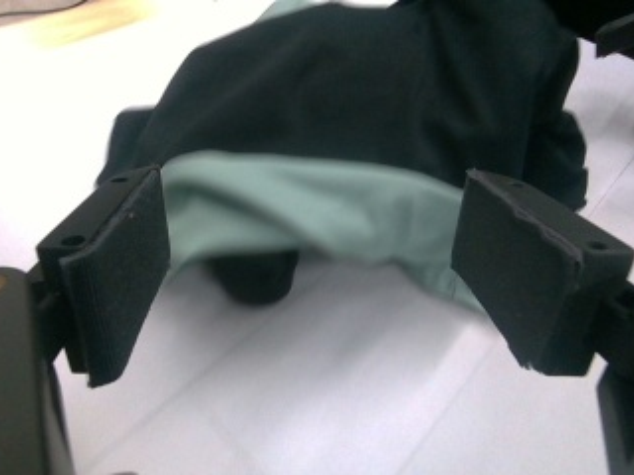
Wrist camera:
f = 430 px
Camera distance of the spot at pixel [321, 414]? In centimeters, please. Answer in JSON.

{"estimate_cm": 20.0}

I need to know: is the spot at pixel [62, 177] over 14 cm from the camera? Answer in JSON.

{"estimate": true}

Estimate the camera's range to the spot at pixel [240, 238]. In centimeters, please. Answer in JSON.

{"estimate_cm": 16.1}

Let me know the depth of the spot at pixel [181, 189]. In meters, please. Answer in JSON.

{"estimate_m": 0.159}

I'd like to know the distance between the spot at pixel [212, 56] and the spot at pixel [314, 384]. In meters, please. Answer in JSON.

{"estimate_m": 0.158}

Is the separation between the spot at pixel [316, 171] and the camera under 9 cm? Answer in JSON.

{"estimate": false}

